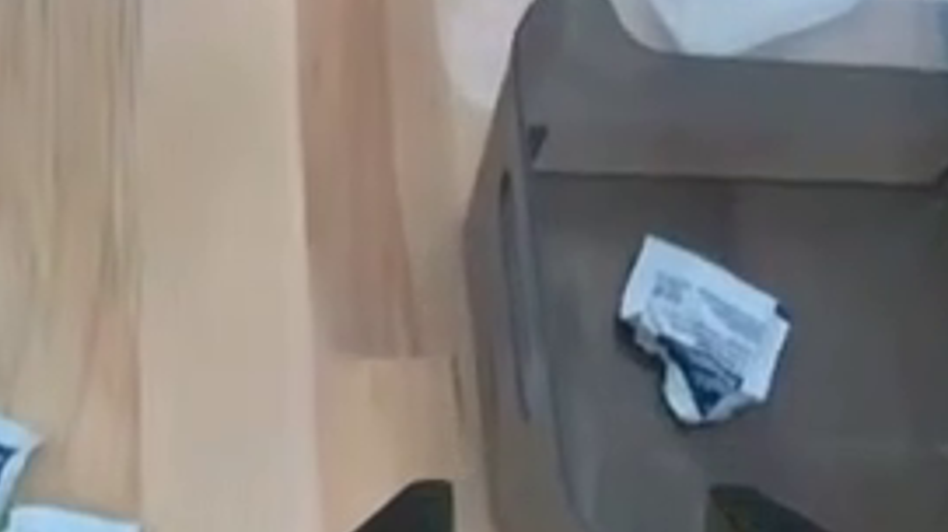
In camera terms, the target is the single crumpled packet at (697, 330): what left/right, up/down and forward/back move should the smoky grey bin at (823, 295) make to get there? (Unit: cm) No need to be exact.
4 cm to the left; 1 cm down; 3 cm back
Is the single crumpled packet too wide to fit in the gripper, which opens to 3 cm?
Yes
